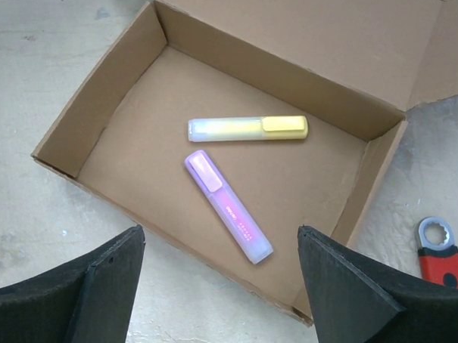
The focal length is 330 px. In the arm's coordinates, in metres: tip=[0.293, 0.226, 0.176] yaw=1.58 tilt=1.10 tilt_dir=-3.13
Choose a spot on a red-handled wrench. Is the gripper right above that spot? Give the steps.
Red-handled wrench: pixel (440, 264)
Going straight down, the gripper lands at: (224, 243)
Error right in the image ≈ 0.190 m
Error up in the image ≈ -0.018 m
Image right, in the arm's axes = (cos(yaw), sin(yaw)) = (cos(1.58), sin(1.58)) = (-0.009, 1.000)
Image up, in the arm's axes = (-sin(yaw), cos(yaw)) = (-1.000, -0.009)
Move = error right · image right + error up · image up = 0.190 · (-0.009, 1.000) + (-0.018) · (-1.000, -0.009) = (0.016, 0.190) m
Goal = tip + move = (0.293, 0.226) + (0.016, 0.190) = (0.309, 0.416) m
Length of the move = √(0.016² + 0.190²) = 0.191 m
Lined up (within 0.02 m)? 0.191 ≥ 0.02, so no
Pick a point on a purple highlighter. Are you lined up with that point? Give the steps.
Purple highlighter: pixel (247, 233)
Going straight down, the gripper lands at: (224, 243)
Error right in the image ≈ 0.020 m
Error up in the image ≈ 0.009 m
Image right, in the arm's axes = (cos(yaw), sin(yaw)) = (cos(1.58), sin(1.58)) = (-0.009, 1.000)
Image up, in the arm's axes = (-sin(yaw), cos(yaw)) = (-1.000, -0.009)
Move = error right · image right + error up · image up = 0.020 · (-0.009, 1.000) + 0.009 · (-1.000, -0.009) = (-0.009, 0.020) m
Goal = tip + move = (0.293, 0.226) + (-0.009, 0.020) = (0.284, 0.246) m
Length of the move = √((-0.009)² + 0.020²) = 0.022 m
Lined up (within 0.02 m)? 0.022 ≥ 0.02, so no
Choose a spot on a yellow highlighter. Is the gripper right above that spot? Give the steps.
Yellow highlighter: pixel (260, 128)
Going straight down, the gripper lands at: (224, 243)
Error right in the image ≈ 0.035 m
Error up in the image ≈ 0.110 m
Image right, in the arm's axes = (cos(yaw), sin(yaw)) = (cos(1.58), sin(1.58)) = (-0.009, 1.000)
Image up, in the arm's axes = (-sin(yaw), cos(yaw)) = (-1.000, -0.009)
Move = error right · image right + error up · image up = 0.035 · (-0.009, 1.000) + 0.110 · (-1.000, -0.009) = (-0.110, 0.034) m
Goal = tip + move = (0.293, 0.226) + (-0.110, 0.034) = (0.183, 0.260) m
Length of the move = √((-0.110)² + 0.034²) = 0.115 m
Lined up (within 0.02 m)? 0.115 ≥ 0.02, so no
